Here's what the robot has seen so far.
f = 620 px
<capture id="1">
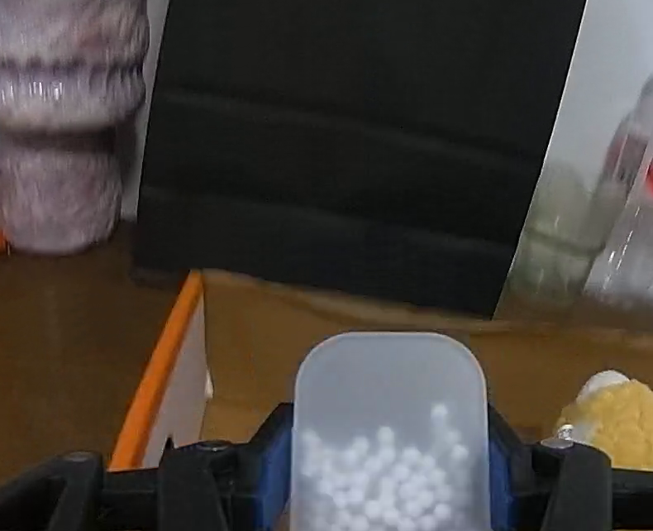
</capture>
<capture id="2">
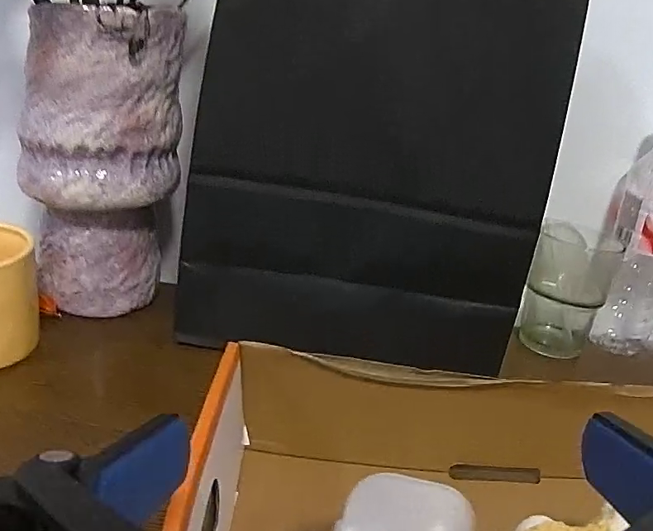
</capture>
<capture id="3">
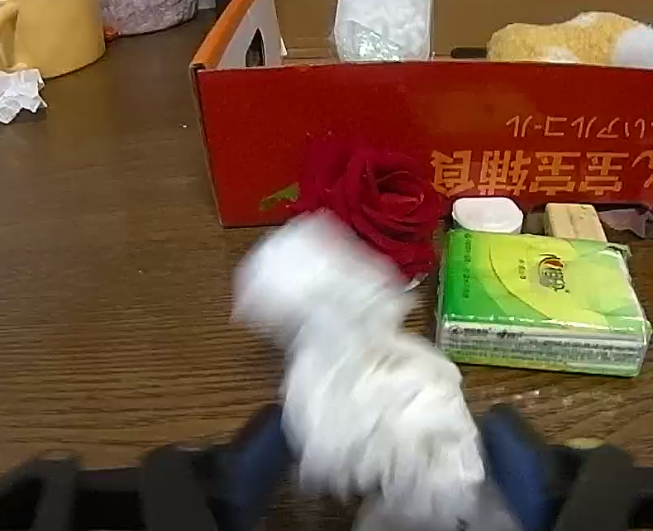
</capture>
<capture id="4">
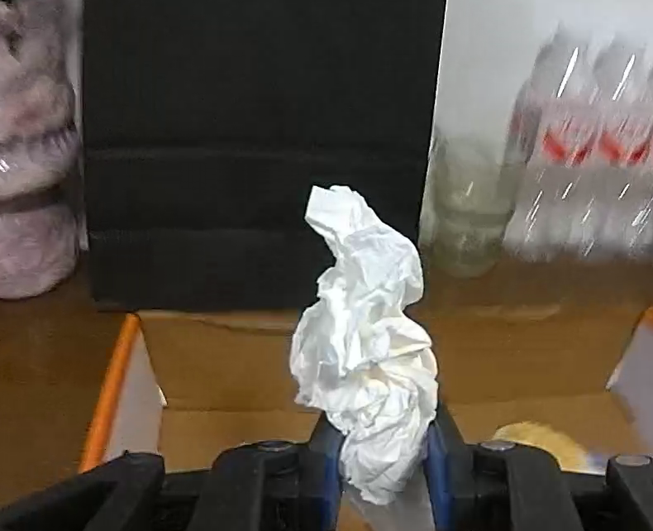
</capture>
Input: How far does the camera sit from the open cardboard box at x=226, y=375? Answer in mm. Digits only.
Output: 369
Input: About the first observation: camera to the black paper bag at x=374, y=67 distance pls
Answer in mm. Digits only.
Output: 366
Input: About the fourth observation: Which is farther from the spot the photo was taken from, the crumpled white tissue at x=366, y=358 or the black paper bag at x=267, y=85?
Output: black paper bag
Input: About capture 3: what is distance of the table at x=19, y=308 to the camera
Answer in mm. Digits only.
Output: 232
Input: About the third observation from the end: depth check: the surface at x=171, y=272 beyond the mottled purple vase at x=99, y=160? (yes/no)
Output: yes
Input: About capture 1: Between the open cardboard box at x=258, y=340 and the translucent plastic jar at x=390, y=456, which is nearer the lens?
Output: translucent plastic jar
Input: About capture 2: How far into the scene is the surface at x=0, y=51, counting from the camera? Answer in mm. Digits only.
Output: 508
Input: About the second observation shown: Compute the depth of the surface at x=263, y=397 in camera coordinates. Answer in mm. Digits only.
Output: 341
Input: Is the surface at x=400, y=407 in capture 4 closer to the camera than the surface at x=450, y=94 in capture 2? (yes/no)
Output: yes
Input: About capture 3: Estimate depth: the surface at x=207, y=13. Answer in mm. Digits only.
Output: 590
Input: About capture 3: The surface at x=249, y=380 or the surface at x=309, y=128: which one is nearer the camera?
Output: surface at x=249, y=380
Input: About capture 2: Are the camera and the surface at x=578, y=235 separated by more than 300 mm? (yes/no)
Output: yes
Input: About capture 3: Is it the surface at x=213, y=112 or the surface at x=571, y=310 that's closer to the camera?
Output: surface at x=571, y=310
